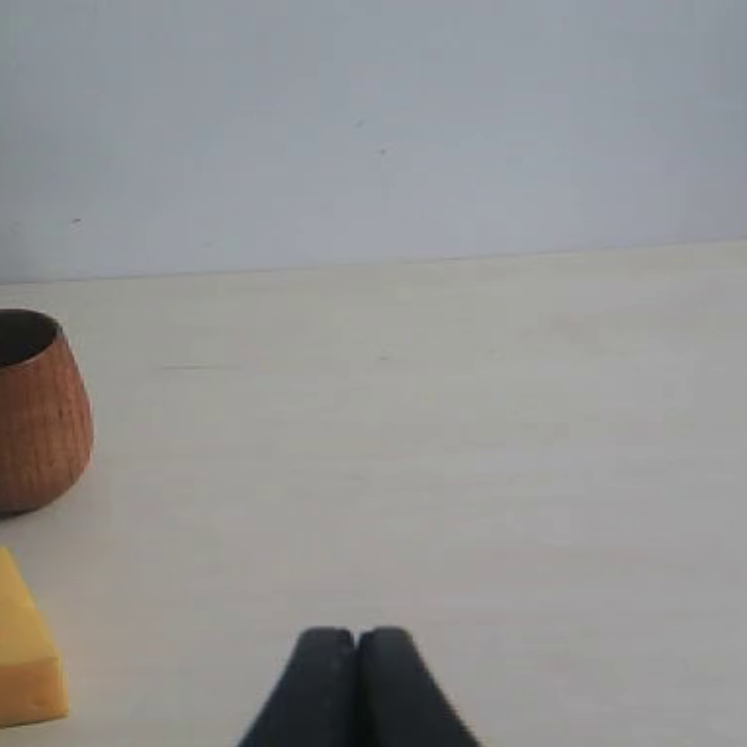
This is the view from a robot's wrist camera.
jaw tips to the round dark wooden cup at 4,425 forward along the gripper's axis (centimetres):
27.2
the round dark wooden cup at 4,425 side relative to gripper (left/right):
left
